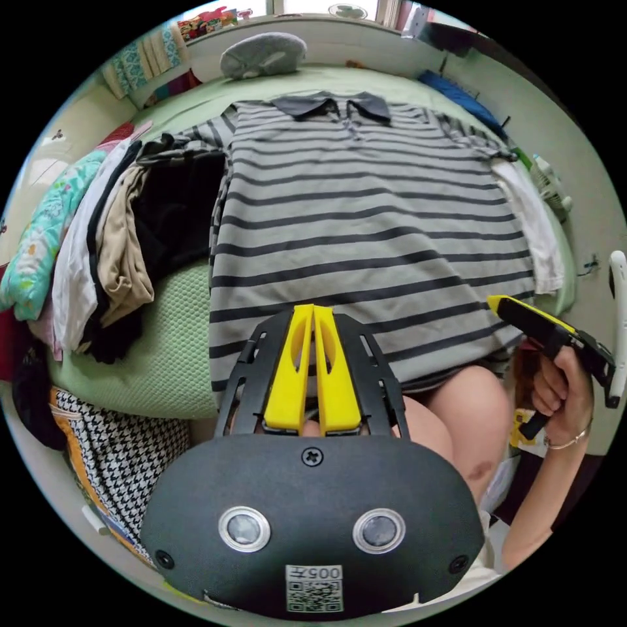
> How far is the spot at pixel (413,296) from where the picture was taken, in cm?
19.3 centimetres
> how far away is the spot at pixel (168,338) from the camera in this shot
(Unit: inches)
7.7 inches
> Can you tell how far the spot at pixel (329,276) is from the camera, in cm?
19.8 centimetres
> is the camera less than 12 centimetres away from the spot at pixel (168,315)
no
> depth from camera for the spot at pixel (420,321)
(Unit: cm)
19.2 centimetres
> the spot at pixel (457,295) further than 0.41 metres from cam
no
